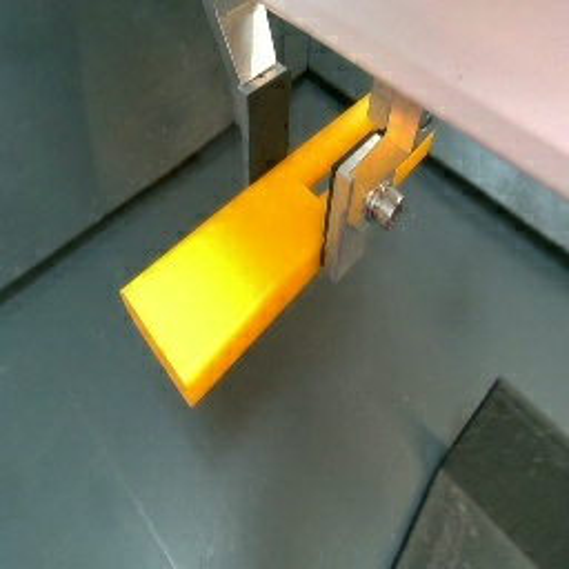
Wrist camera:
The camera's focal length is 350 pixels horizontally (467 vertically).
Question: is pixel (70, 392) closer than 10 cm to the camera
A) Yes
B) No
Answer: B

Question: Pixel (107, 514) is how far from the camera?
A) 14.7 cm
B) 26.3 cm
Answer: A

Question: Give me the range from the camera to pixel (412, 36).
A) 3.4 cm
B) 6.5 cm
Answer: B

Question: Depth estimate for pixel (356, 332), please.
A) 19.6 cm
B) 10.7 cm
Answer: A

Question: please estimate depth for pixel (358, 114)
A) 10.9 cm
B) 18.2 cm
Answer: B

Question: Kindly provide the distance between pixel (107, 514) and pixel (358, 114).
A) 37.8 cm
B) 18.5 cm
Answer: B

